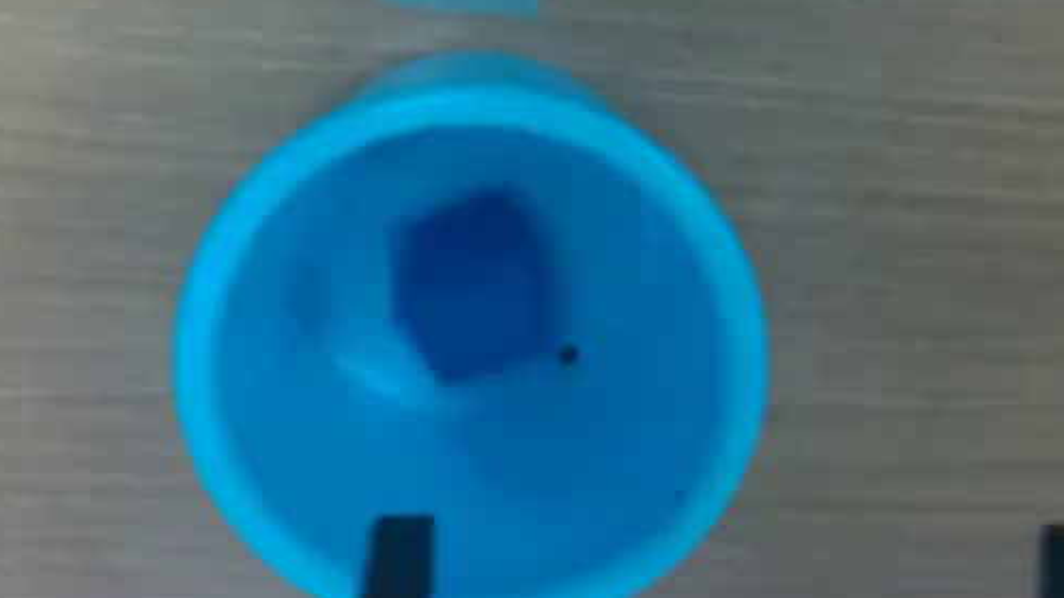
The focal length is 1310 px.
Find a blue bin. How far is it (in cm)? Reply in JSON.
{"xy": [243, 435], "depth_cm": 23.3}
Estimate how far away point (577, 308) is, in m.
0.287
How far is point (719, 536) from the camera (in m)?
0.310
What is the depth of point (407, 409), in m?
0.289
